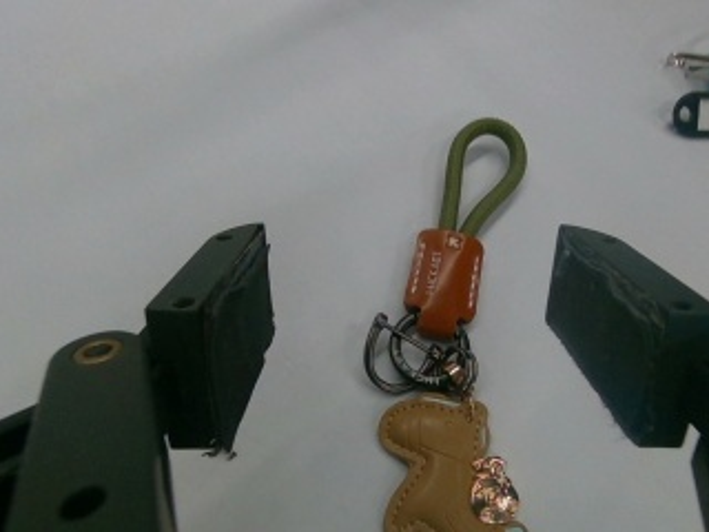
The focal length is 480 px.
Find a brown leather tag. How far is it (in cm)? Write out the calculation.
Position in the image: (442, 293)
Endpoints: (435, 338), (450, 230)
Apparent size = √((450 − 435)² + (338 − 230)²) = 109 px
Actual size ≈ 4.0 cm
Depth = focal length × actual size / apparent size = 480 × 4.0 / 109 = 17.6 cm
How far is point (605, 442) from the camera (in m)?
0.16
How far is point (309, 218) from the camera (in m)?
0.19
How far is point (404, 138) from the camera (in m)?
0.22
